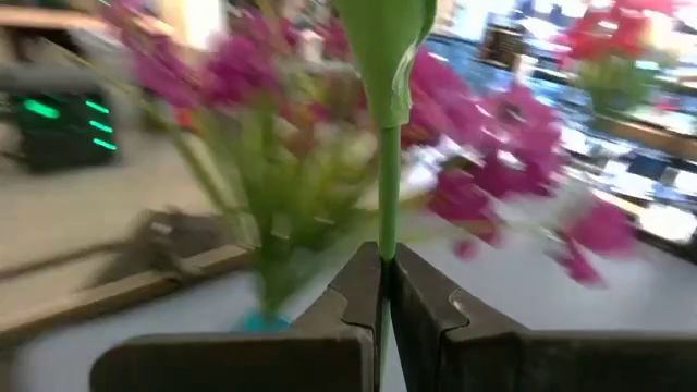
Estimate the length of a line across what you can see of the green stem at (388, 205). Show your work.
Actual span ~ 3.5 cm
Edges: (387, 263), (391, 128)
Span in the image = sqrt((391 - 387)**2 + (263 - 128)**2) = 135 px
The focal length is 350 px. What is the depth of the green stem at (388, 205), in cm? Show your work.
Distance from the camera = focal length * actual span / span in the image = 350 * 3.5 / 135 = 9.1 cm
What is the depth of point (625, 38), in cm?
46.2
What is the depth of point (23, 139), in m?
2.19
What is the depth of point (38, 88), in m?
2.14
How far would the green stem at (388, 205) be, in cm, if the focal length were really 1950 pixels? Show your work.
Distance from the camera = focal length * actual span / span in the image = 1950 * 3.5 / 135 = 50.6 cm
